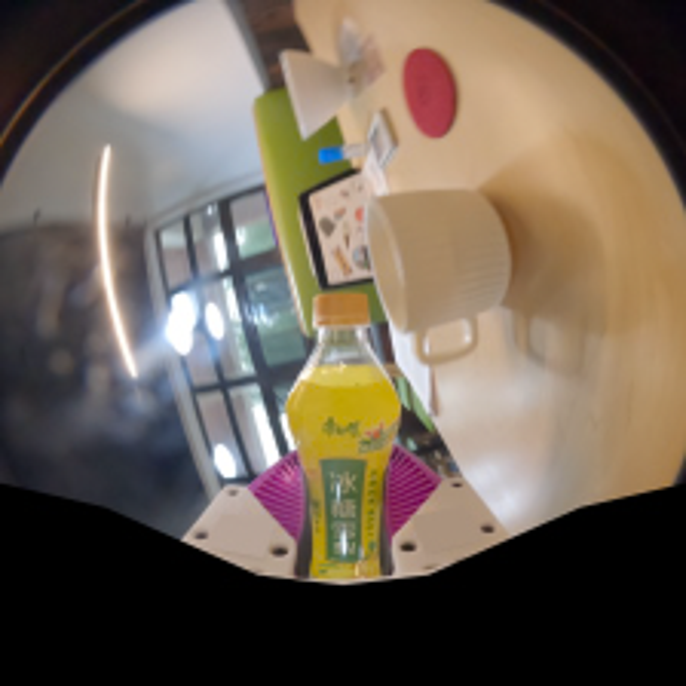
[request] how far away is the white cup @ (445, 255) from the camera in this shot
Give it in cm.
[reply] 10.9
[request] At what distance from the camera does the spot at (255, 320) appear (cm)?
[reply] 302.5
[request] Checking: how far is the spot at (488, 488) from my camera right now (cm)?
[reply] 20.8
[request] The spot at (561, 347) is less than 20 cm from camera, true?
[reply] yes
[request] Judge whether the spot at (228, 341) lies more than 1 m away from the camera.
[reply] yes
